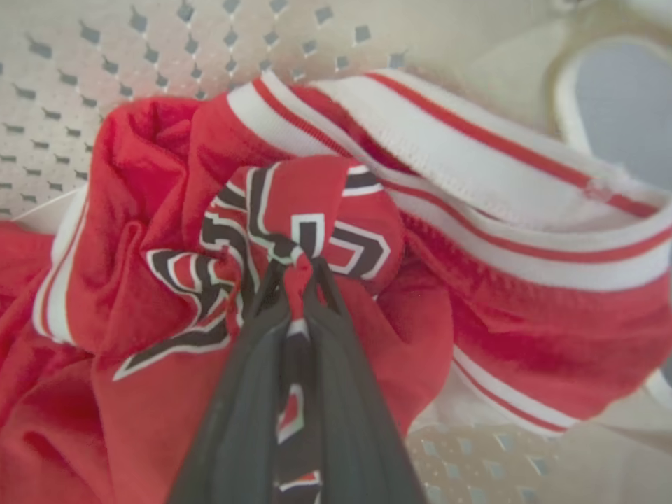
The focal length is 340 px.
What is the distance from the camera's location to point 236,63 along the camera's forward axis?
0.119 m

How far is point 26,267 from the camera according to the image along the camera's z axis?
6.12 inches

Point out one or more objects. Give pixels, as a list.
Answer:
- jersey (491, 315)
- basket wall (1, 85)

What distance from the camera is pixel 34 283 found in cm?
15.1

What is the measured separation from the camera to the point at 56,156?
13.0cm

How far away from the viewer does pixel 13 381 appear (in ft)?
0.433

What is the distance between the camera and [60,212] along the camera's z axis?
0.157 meters

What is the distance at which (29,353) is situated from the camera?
0.461ft

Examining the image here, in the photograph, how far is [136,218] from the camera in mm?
148
